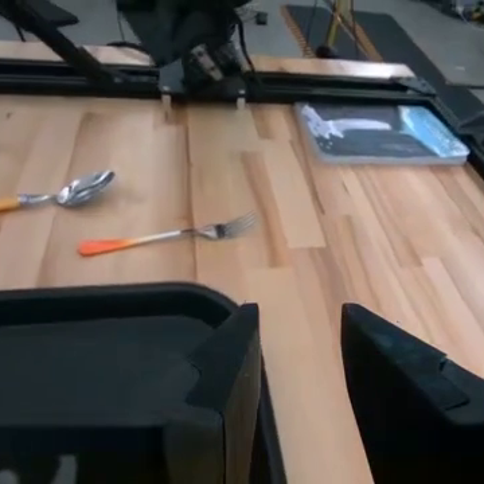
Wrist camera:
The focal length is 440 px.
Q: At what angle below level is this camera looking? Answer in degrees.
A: 45°
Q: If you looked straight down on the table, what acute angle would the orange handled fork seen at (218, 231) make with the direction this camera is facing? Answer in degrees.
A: 65°
